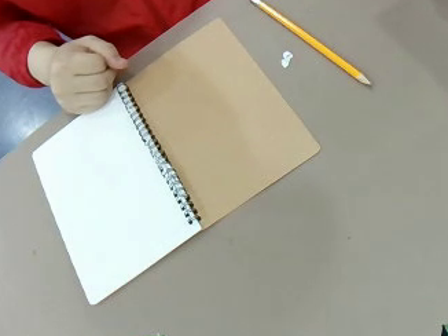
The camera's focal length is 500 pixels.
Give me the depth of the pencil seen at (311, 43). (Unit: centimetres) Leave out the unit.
50.1
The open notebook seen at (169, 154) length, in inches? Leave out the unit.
11.0
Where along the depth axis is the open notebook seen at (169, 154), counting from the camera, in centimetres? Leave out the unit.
51.1
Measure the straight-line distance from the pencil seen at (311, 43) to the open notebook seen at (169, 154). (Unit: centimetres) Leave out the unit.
18.7
